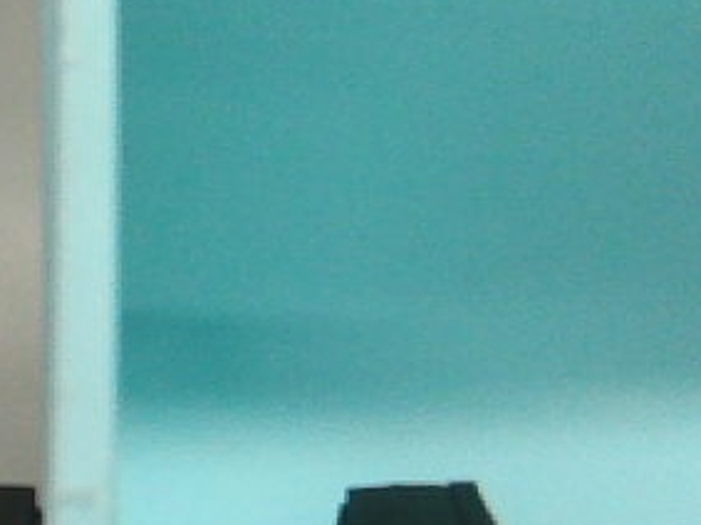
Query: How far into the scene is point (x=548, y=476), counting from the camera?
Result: 21.2 cm
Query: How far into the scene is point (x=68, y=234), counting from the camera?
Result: 8.7 cm
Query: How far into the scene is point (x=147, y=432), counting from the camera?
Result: 23.3 cm
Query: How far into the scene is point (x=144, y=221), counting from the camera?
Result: 22.9 cm
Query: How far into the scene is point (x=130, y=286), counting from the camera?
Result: 23.2 cm
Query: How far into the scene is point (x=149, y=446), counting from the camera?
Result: 23.3 cm
